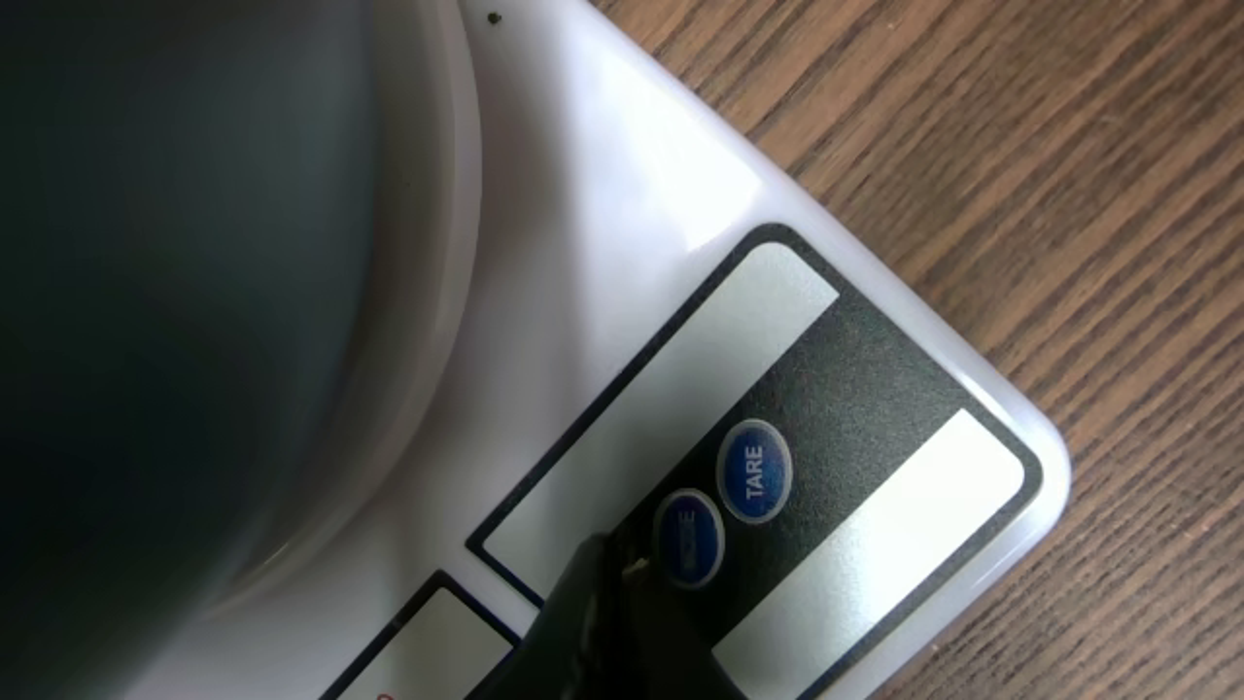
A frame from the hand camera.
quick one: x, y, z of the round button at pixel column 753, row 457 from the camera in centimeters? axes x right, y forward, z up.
[1.9, 9.4, -1.6]
